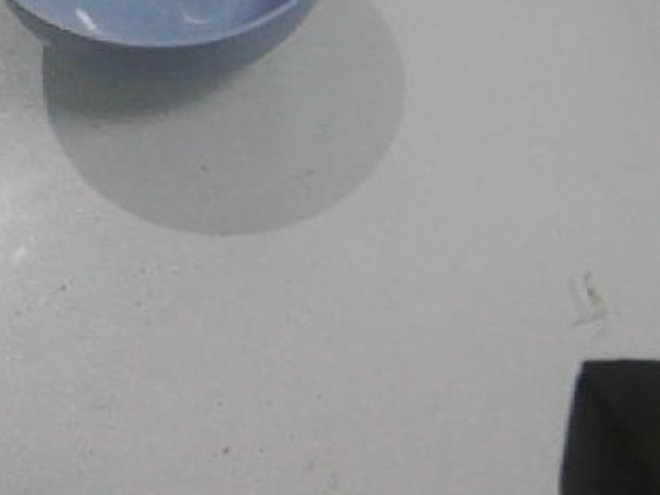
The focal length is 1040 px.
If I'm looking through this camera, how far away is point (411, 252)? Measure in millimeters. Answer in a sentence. The distance between the lens and point (411, 252) is 365mm.
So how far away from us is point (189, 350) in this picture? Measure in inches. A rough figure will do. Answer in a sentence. The distance between the lens and point (189, 350) is 13in.
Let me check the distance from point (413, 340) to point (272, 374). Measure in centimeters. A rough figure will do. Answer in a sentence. The direct distance between point (413, 340) and point (272, 374) works out to 5cm.
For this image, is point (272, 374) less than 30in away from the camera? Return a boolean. true
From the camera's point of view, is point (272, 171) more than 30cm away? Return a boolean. true
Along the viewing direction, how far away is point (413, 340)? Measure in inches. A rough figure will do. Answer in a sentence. Point (413, 340) appears at a camera distance of 14in.
